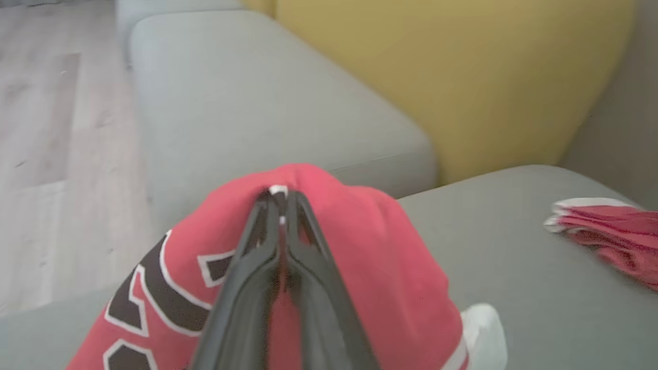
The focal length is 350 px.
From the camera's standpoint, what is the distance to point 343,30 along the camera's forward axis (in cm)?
106.1

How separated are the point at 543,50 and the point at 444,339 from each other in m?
0.67

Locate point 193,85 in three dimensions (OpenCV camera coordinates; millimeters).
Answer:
(-324, -240, 794)

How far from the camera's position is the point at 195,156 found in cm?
60.1

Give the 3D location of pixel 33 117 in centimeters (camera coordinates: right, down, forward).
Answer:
(-120.5, -27.6, 124.1)

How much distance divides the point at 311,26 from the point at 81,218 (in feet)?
3.19

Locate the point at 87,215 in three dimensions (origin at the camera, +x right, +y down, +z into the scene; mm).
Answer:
(-685, 88, 905)

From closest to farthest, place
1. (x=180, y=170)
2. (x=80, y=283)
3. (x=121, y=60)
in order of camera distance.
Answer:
(x=180, y=170) < (x=80, y=283) < (x=121, y=60)

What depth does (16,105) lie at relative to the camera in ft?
4.24

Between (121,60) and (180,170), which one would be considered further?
(121,60)

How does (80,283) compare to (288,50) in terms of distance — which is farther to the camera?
(288,50)

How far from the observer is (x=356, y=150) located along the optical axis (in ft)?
2.25

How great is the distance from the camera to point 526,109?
2.299 ft

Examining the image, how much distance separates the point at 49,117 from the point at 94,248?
0.82 m

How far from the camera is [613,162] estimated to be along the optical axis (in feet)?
2.77

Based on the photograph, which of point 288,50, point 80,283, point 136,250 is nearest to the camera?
point 80,283

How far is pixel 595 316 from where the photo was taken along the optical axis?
16.39 inches

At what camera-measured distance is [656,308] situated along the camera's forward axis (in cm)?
44.1

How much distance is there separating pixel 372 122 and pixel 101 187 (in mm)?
847

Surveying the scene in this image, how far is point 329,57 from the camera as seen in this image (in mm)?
1154

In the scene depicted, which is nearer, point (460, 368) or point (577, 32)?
point (460, 368)

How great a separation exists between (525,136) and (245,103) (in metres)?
0.58

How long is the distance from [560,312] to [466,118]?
0.44 m
